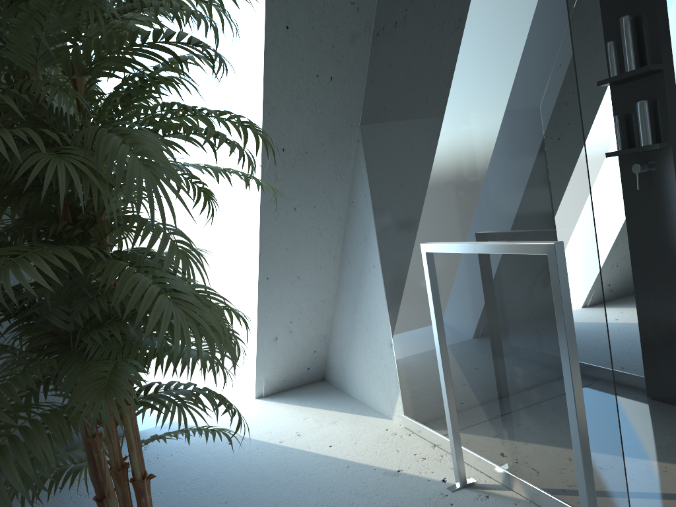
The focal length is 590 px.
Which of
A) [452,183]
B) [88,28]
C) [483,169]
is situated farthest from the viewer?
[452,183]

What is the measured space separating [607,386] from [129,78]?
1.42 meters

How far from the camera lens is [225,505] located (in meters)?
2.18

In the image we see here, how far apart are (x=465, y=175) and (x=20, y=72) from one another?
1.28m

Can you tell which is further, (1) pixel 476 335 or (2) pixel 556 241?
(1) pixel 476 335

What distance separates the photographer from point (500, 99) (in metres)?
1.68

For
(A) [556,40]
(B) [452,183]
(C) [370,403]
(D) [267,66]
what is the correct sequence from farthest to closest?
(C) [370,403] → (D) [267,66] → (B) [452,183] → (A) [556,40]

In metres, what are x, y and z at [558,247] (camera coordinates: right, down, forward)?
(0.53, -0.01, 1.41)

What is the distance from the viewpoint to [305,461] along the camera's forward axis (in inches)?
96.5

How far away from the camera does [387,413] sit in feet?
9.21

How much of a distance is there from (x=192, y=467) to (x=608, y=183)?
2.24 meters

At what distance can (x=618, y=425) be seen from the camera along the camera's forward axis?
1494 mm

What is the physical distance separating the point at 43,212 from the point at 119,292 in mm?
419

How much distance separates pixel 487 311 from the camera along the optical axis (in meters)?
1.92

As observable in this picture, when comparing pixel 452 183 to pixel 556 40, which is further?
pixel 452 183

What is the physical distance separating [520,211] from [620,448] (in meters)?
0.68

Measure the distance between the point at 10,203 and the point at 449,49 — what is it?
134 cm

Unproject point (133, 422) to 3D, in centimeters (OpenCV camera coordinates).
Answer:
(-48, 39, 136)

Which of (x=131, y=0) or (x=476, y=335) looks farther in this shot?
(x=476, y=335)

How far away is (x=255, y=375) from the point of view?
330 centimetres

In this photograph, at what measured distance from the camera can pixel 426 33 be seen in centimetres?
196

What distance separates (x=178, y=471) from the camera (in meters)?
2.56

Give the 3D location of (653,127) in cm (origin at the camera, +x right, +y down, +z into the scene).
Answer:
(124, -49, 230)
